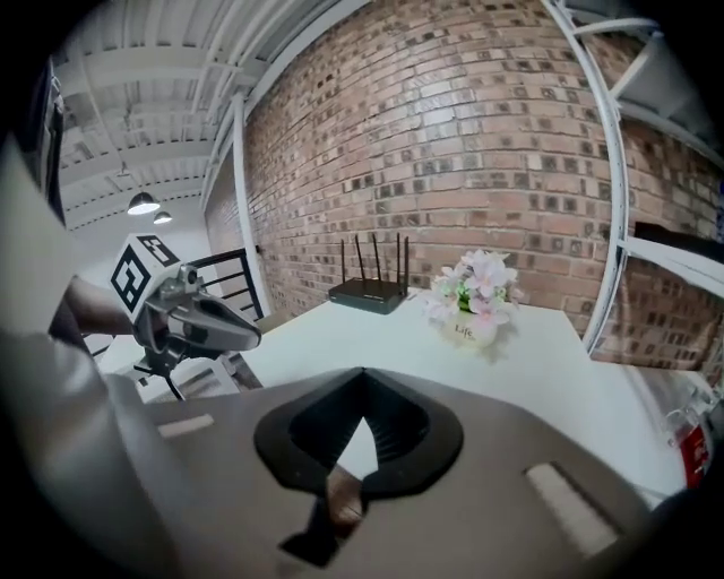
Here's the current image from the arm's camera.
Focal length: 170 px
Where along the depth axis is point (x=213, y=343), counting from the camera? About 0.144 m.
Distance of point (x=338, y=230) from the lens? Maybe 0.855 m.
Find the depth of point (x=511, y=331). I'd estimate 0.350 m.
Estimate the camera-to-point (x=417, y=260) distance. 0.655 m, roughly.
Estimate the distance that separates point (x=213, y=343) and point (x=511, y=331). Roughly 0.578 m in a straight line.
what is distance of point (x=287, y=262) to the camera About 1.290 m from the camera.
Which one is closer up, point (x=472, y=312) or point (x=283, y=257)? I'd say point (x=472, y=312).
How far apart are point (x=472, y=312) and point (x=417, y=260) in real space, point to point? I'd say 0.364 m.
